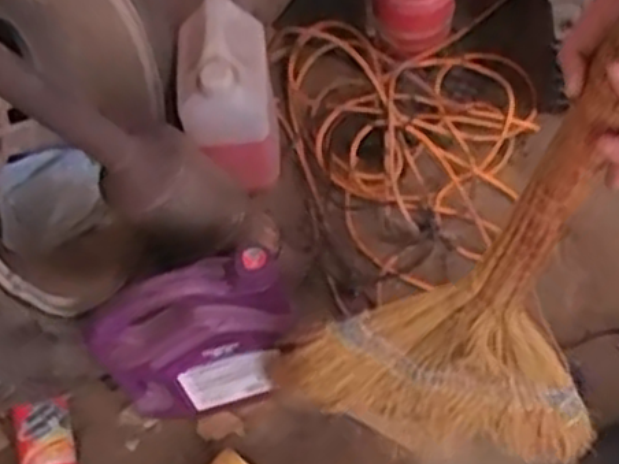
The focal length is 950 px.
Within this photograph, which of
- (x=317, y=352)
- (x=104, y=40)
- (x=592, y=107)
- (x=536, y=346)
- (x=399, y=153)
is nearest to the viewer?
(x=592, y=107)

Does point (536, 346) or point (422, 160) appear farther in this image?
point (422, 160)

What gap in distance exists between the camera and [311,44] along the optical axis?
59.47 inches

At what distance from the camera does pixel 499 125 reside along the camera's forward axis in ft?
4.622

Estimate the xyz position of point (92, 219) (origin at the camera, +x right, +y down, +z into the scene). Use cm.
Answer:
(-26.8, -1.5, 122.9)

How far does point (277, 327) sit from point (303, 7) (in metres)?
0.639

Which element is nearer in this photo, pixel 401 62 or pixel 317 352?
pixel 317 352

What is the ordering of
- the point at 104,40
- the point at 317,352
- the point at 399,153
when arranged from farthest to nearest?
the point at 399,153
the point at 104,40
the point at 317,352

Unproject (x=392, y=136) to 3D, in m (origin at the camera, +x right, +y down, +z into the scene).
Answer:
(0.120, -0.138, 1.366)

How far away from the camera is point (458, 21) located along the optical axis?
1.479m

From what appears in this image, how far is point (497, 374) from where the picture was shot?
2.828 feet

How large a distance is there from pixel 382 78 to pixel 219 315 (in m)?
0.546

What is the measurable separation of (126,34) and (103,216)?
0.747 ft

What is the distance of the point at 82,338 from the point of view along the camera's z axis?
1.073 m

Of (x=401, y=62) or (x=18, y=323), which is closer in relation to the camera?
(x=18, y=323)

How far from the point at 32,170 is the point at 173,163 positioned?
271 millimetres

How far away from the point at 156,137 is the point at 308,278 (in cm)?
31.4

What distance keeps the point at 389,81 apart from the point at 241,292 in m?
0.508

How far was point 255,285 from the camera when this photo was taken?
3.373 ft

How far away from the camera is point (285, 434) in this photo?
1218 millimetres

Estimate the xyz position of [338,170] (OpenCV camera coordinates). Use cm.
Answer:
(4.4, -9.0, 138.6)

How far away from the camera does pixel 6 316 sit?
0.988m

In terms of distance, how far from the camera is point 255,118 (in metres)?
1.205
